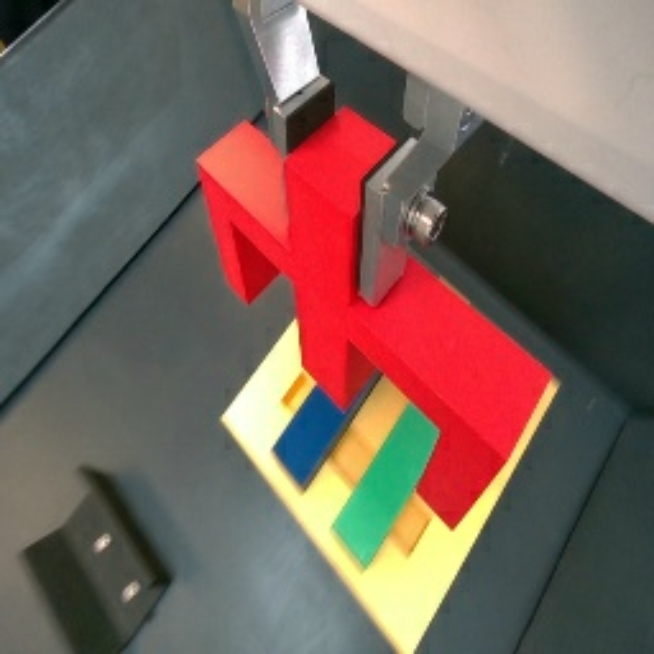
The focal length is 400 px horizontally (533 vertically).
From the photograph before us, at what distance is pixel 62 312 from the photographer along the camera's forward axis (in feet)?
1.60

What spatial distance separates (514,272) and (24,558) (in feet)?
1.79

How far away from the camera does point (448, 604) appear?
377 mm

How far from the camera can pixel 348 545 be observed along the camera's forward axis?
0.33 metres

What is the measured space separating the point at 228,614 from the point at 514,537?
28.8 cm

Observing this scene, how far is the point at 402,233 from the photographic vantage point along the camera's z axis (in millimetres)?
117

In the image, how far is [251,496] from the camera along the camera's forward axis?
42.2cm

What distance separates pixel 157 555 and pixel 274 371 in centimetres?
18.6

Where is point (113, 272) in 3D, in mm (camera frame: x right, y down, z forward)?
(-265, -53, 510)

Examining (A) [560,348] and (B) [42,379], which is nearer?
(A) [560,348]

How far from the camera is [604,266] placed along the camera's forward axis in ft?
1.14

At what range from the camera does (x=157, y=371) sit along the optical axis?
0.47 metres

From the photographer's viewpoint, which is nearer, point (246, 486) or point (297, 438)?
point (297, 438)

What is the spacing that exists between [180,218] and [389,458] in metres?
0.37

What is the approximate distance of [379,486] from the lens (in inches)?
13.26

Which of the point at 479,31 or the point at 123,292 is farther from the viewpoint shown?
the point at 123,292

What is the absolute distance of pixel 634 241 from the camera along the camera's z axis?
12.46 inches

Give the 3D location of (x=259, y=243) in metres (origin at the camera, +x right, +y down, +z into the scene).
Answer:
(-0.027, -0.027, 0.177)

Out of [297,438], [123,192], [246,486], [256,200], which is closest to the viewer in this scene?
[256,200]

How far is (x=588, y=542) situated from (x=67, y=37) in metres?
0.69

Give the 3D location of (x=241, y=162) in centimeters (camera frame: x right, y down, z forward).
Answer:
(-3.6, -5.6, 18.1)

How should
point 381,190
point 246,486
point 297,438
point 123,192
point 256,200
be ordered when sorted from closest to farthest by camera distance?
point 381,190, point 256,200, point 297,438, point 246,486, point 123,192

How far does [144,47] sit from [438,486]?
0.54 m
